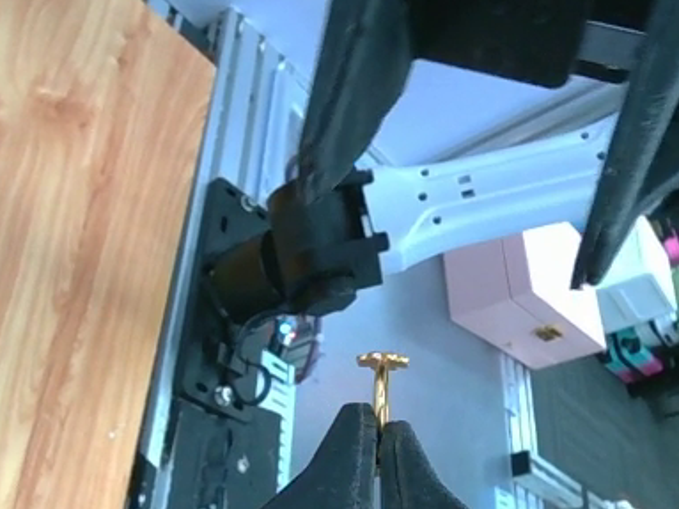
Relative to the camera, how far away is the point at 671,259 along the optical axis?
403.8cm

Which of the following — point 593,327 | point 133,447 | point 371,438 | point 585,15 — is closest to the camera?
point 371,438

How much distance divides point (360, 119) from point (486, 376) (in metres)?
0.817

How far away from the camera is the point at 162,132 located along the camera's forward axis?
0.618 meters

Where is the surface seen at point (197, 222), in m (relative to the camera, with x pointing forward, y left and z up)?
(0.611, 0.110, 0.024)

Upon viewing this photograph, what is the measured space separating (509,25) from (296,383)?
47.7 centimetres

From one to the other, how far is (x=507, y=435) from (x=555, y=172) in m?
0.497

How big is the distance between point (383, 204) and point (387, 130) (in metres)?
0.396

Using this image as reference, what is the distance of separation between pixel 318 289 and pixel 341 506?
422mm

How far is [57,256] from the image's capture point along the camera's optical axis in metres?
0.493

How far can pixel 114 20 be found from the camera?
2.043ft

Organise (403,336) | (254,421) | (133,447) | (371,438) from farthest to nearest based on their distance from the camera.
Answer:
(403,336), (254,421), (133,447), (371,438)

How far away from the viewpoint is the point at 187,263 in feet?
1.910

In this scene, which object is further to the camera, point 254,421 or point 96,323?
point 254,421

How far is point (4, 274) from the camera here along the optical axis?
45.7 cm

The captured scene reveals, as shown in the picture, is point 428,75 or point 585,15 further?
point 428,75

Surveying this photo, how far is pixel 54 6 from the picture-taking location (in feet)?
1.889

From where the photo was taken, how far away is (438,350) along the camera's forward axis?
2.783ft

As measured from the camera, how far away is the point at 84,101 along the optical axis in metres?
0.565

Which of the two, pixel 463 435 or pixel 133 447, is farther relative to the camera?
pixel 463 435

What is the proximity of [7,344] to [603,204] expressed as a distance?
0.397 m

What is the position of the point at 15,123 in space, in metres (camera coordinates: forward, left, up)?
(0.507, 0.206, 0.082)

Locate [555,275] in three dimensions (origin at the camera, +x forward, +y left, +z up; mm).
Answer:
(911, -261, -26)
